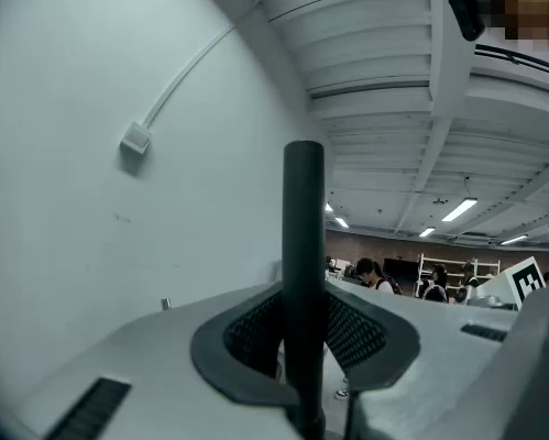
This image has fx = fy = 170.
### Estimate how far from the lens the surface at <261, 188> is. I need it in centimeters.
It's about 109.3cm away.

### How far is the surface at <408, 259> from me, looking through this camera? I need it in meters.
About 4.889m from the camera.

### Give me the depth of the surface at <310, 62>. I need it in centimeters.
That's 108.2cm.

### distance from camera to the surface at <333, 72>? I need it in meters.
Maybe 1.103m.

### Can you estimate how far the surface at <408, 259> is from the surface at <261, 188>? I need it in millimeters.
Roughly 6492mm.

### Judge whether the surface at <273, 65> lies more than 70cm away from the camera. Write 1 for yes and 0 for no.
1

